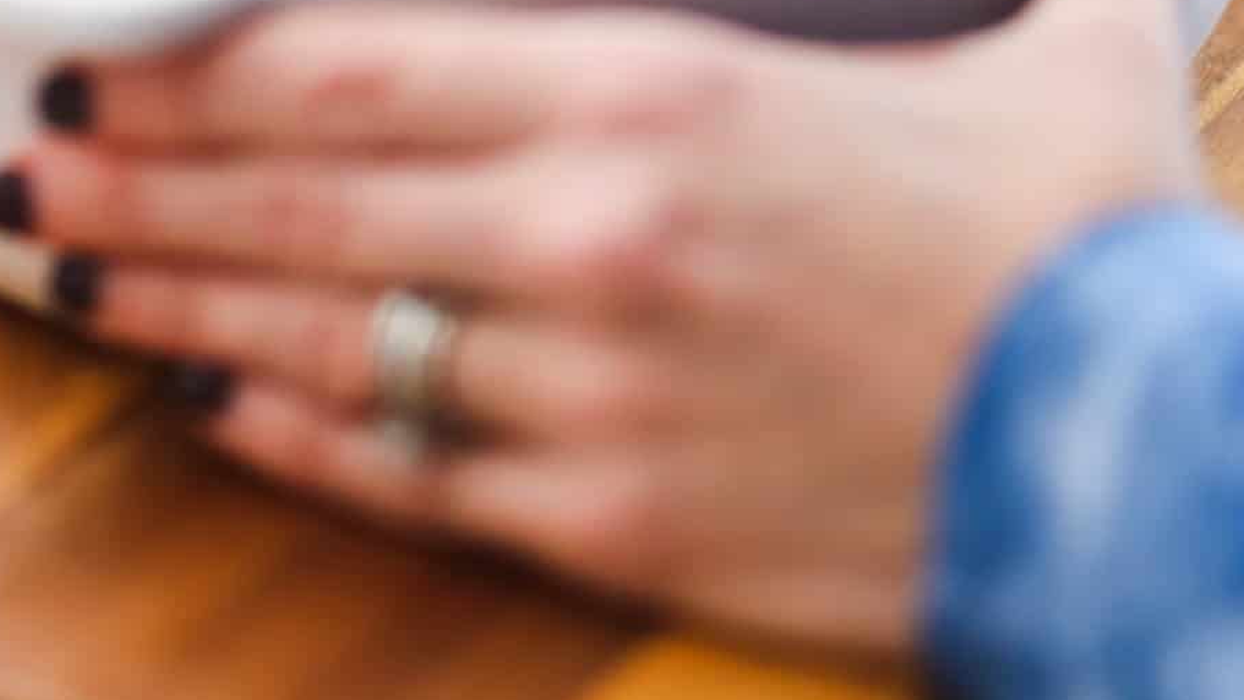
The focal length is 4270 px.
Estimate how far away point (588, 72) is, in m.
0.505
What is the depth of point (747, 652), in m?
0.504
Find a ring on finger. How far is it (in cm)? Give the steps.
Location: (415, 367)
Edges: (409, 291), (418, 459)
Size in pixels = √((418 − 409)² + (459 − 291)²) = 168 px
True size ≈ 2.0 cm
Depth = focal length × true size ÷ size in pixels = 4270 × 2.0 ÷ 168 = 50.8 cm
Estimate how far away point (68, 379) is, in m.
0.554
